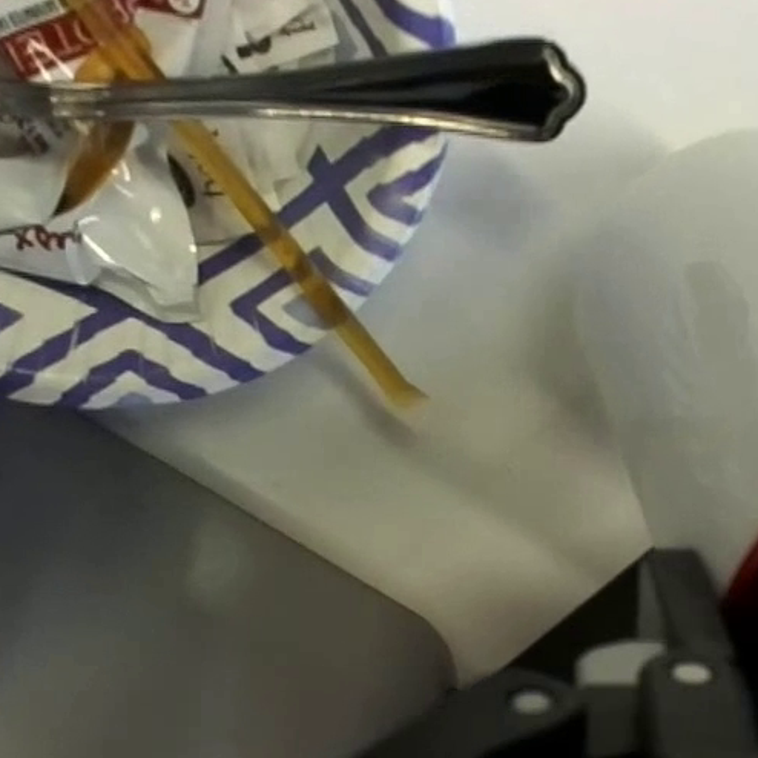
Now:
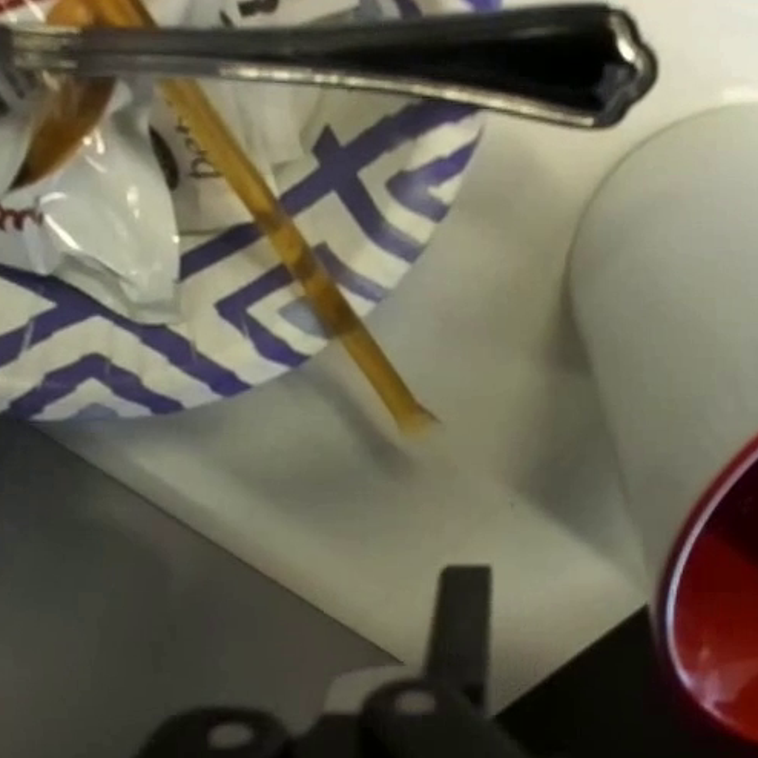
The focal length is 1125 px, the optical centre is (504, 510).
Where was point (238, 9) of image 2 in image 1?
[236, 53]
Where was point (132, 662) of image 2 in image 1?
[174, 614]
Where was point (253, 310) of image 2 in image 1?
[262, 307]
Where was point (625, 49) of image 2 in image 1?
[556, 74]
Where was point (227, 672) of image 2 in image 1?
[258, 624]
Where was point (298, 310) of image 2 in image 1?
[299, 306]
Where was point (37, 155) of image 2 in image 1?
[74, 186]
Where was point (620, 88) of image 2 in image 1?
[557, 107]
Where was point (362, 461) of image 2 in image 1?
[367, 433]
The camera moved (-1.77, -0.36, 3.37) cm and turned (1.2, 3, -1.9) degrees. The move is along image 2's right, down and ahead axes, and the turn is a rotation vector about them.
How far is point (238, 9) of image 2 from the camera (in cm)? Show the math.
In image 1: (236, 53)
Lens distortion: small
With the camera's turn undone = (236, 53) rotated by (-1.2, -3, 1.9) degrees = (191, 65)
Shift in y = 65 - 9 = 56 px
Pixels from centre = 65 - 510 = -445 px
Depth = (focal length · move down - pixels from centre · move ahead) / shift = (1125 · (-0.36) - (-445) · 3.37) / 56 = (-405 - (-1499.65)) / 56 = 1094.65 / 56 = 19.5 cm
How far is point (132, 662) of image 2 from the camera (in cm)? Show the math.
In image 1: (174, 614)
Lens distortion: small
With the camera's turn undone = (174, 614) rotated by (-1.2, -3, 1.9) degrees = (104, 628)
Shift in y = 628 - 662 = -34 px
Pixels from centre = 628 - 510 = 118 px
Depth = (focal length · move down - pixels from centre · move ahead) / shift = (1125 · (-0.36) - 118 · 3.37) / (-34) = (-405 - 397.66) / (-34) = -802.66 / (-34) = 23.6 cm
